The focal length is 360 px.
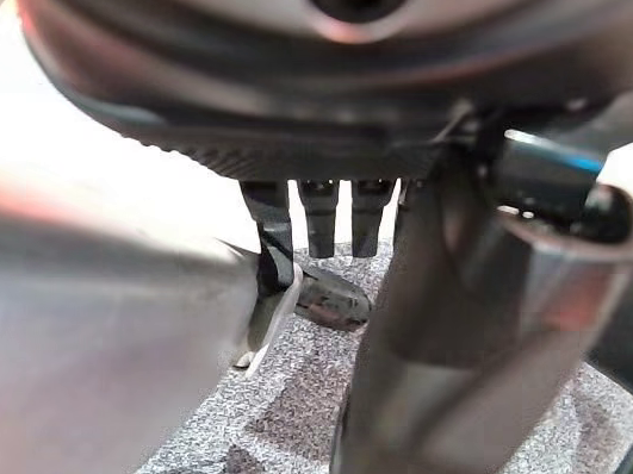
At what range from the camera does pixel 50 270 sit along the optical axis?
0.065 metres

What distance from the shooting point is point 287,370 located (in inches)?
19.52

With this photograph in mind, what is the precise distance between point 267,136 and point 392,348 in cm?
5.3

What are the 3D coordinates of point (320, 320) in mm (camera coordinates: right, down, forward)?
(6, 117, 493)

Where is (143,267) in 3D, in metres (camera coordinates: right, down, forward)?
(-0.041, 0.008, 0.090)

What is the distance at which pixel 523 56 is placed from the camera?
0.048m

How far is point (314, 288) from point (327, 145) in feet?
1.383

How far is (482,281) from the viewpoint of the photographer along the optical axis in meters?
0.060

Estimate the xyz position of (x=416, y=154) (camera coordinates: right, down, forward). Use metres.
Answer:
(0.018, -0.015, 0.065)

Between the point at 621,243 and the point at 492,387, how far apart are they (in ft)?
0.117

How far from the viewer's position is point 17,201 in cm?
6.7

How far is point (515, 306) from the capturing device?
59 millimetres

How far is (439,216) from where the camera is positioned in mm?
65

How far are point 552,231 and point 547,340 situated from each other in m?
0.020

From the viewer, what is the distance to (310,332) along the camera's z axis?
506mm

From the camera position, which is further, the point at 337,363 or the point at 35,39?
the point at 337,363

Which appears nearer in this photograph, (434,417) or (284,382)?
(434,417)

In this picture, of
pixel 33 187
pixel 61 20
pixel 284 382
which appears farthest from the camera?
pixel 284 382

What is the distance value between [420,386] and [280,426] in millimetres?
466

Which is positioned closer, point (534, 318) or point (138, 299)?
point (534, 318)

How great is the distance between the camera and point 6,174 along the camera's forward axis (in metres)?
0.072

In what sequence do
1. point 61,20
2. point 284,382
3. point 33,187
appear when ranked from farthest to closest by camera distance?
1. point 284,382
2. point 33,187
3. point 61,20

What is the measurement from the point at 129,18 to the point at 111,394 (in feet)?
0.249
